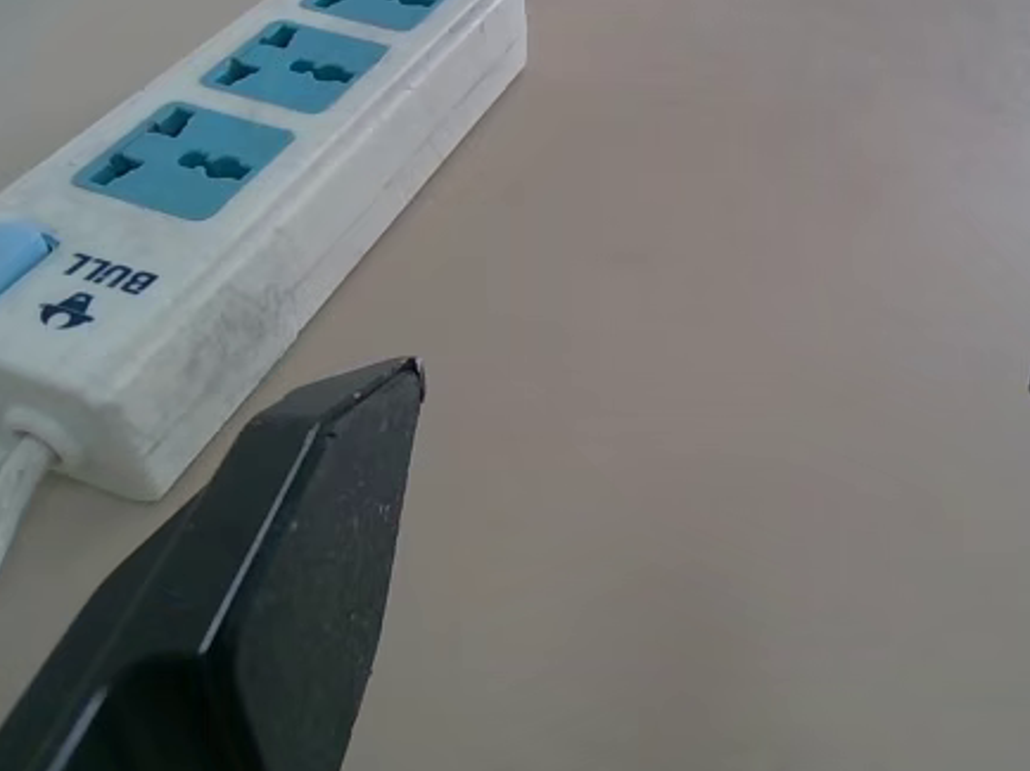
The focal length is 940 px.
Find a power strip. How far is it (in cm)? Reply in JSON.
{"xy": [103, 311], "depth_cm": 16.1}
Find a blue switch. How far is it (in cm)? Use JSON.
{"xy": [8, 247], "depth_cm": 16.5}
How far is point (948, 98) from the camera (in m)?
0.29
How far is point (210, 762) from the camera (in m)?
0.06
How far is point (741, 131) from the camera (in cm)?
27.2
